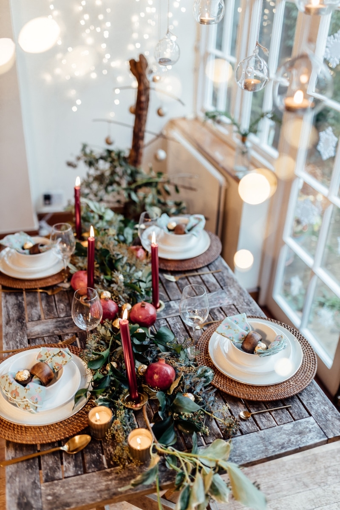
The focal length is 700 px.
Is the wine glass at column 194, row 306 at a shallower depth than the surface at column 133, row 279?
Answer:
yes
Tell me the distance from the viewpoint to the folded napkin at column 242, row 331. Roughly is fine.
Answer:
roughly 212 cm
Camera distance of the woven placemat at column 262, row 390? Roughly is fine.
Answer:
roughly 203 cm
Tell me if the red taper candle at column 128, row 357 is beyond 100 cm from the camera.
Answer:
yes
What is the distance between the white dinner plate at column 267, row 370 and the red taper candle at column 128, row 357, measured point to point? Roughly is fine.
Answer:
roughly 43 cm
